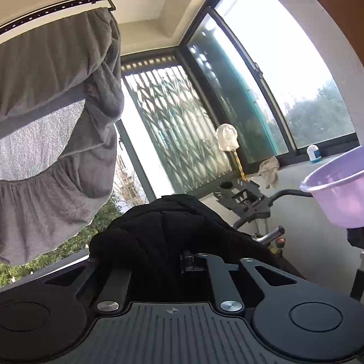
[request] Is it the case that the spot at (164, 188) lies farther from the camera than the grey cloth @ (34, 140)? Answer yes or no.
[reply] Yes.
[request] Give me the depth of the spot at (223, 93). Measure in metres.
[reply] ~1.493 metres.
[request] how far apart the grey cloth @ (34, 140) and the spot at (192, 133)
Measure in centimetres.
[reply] ~108.3 centimetres.
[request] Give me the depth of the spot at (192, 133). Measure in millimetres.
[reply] ~1532 millimetres.
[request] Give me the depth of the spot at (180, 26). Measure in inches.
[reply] ~51.6 inches.
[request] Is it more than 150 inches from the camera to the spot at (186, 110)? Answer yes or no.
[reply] No.
